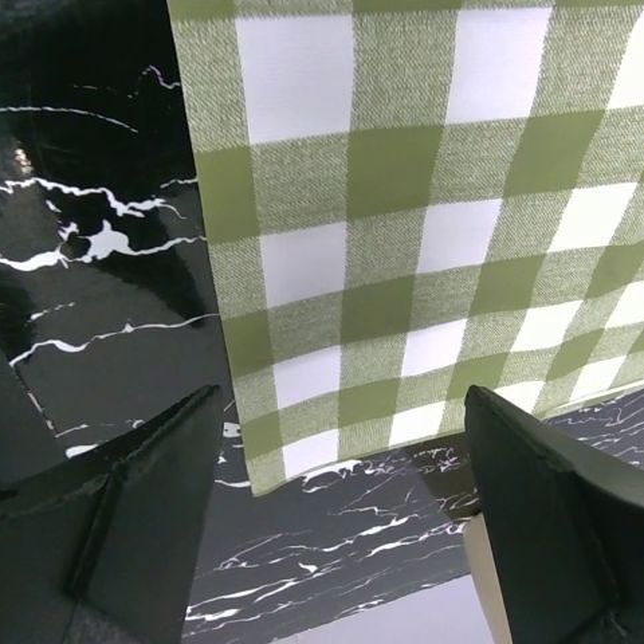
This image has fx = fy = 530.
Query: Are the gripper fingertips closer than 5.4 cm to the fabric seen at [510, 197]?
[A] No
[B] Yes
Result: A
